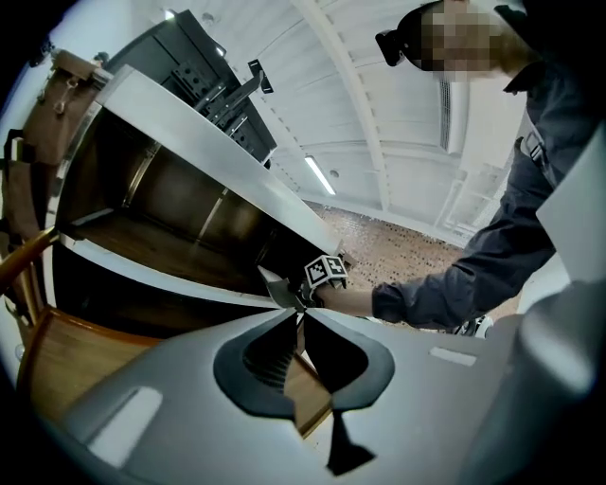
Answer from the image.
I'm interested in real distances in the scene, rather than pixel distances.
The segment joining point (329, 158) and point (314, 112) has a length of 107 cm.
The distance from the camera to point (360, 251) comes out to 355 cm.
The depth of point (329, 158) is 285 cm.
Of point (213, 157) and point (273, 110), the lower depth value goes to point (213, 157).
